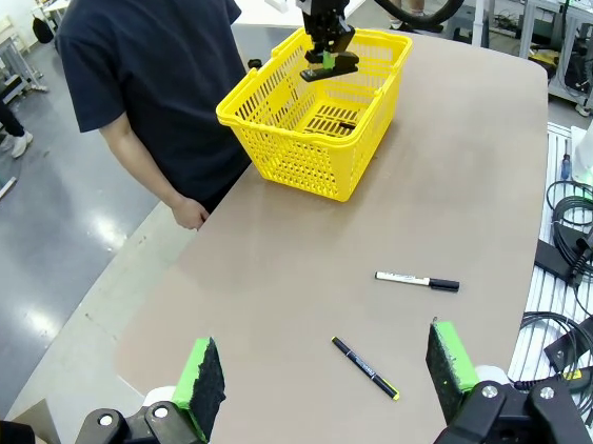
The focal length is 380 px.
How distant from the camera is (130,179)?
7.494 ft

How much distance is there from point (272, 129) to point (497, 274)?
1.429 ft

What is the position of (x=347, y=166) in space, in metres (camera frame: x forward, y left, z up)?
(0.602, -0.081, 0.088)

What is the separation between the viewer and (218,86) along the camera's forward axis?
0.853 m

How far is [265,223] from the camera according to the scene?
0.706 metres

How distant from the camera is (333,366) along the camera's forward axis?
0.532 m

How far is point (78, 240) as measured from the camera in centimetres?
204.9

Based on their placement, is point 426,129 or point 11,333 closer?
point 426,129

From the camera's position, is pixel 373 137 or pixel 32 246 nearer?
pixel 373 137

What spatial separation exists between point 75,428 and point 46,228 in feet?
4.532

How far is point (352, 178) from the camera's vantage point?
0.657 metres

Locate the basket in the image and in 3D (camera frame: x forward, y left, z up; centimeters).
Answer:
(278, 136), at (58.0, 2.8, 13.3)

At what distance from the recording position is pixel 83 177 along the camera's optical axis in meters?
2.394

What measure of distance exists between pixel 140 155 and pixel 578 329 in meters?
1.025

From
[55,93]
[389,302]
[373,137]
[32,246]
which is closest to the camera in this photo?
[389,302]

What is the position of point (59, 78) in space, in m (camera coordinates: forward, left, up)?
(3.620, 2.757, 1.674)

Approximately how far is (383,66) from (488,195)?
13.43 inches

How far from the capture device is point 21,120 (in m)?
3.210
